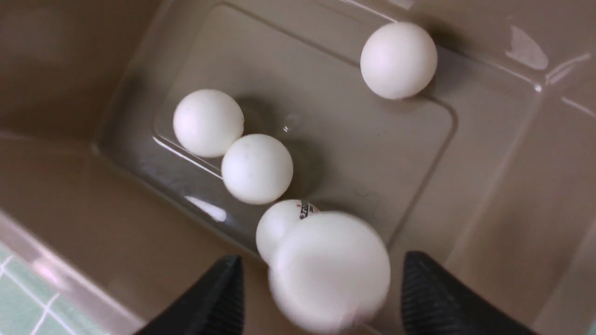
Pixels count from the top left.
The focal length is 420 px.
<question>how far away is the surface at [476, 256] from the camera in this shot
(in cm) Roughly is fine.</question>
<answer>Approximately 22 centimetres.</answer>
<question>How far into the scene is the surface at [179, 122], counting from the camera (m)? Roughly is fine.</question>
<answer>Roughly 0.24 metres.</answer>
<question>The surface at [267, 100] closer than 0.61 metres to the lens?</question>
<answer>yes</answer>
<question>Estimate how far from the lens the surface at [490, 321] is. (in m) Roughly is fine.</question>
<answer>Estimated at 0.08 metres.</answer>
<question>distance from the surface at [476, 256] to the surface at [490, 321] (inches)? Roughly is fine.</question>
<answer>Estimated: 6 inches.</answer>
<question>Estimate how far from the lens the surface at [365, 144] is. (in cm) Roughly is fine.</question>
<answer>I'd estimate 25 centimetres.</answer>
